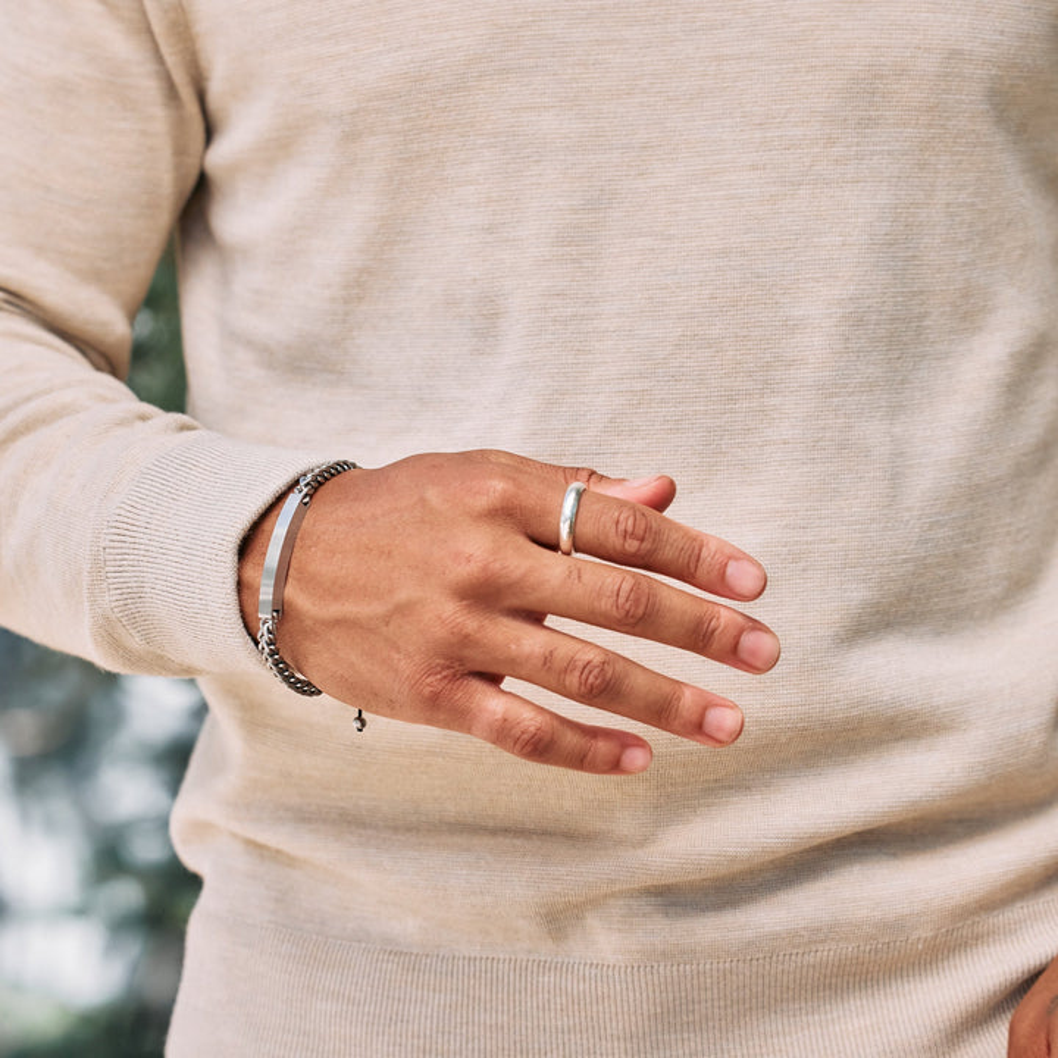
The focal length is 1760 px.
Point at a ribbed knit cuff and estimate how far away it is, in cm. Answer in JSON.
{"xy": [187, 556], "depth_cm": 61.4}
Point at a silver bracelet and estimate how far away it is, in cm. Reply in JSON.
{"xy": [278, 578], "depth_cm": 59.2}
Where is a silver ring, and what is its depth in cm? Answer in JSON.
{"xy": [569, 516], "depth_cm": 54.8}
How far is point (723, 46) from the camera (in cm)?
68.7
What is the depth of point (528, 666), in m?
0.544
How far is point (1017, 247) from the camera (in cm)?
71.9
